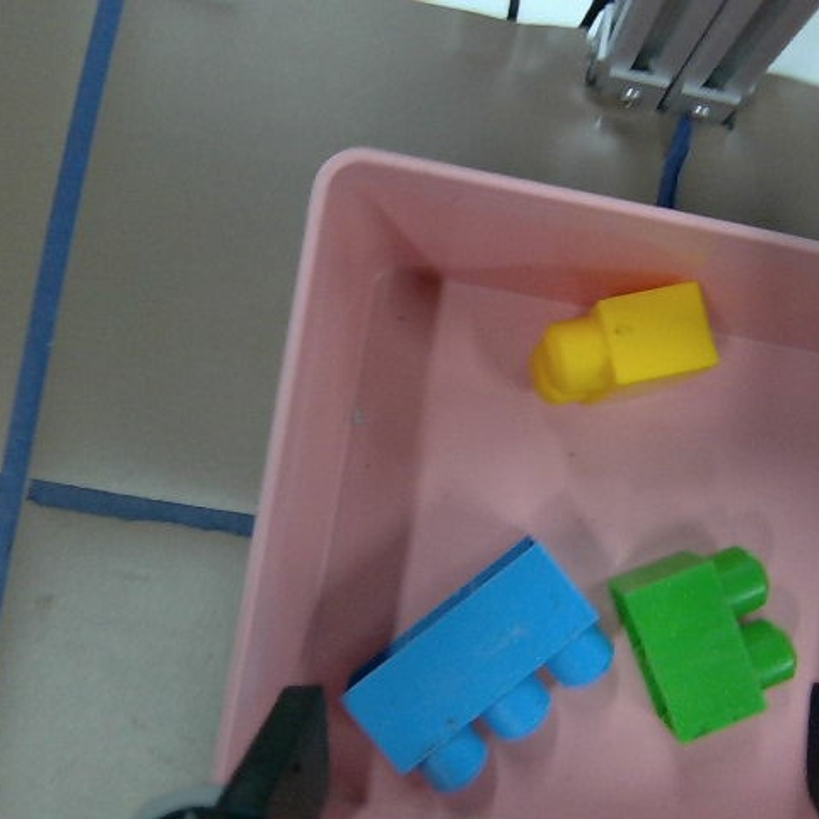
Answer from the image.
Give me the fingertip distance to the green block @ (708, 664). roughly 15.6 centimeters
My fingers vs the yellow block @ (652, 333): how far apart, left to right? right: 3.8 centimeters
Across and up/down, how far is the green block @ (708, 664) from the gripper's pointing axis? right: 6.1 centimeters; down: 5.3 centimeters
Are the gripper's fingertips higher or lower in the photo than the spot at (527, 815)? higher
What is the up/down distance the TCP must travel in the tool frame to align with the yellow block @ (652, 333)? up: 7.1 centimeters
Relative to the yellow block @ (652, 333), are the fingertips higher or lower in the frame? lower
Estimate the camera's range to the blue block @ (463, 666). roughly 29.2 centimeters
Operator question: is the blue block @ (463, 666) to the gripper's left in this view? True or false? true
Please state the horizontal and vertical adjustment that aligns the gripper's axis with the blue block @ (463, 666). left: 3.1 centimeters; down: 5.1 centimeters
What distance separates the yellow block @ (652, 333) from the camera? roughly 28.8 centimeters
